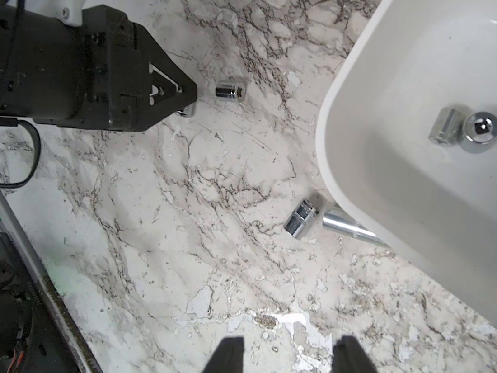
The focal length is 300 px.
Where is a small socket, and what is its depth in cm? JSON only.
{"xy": [481, 128], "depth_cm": 17.9}
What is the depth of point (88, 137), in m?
0.339
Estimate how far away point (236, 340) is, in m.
0.094
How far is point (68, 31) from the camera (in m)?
0.171
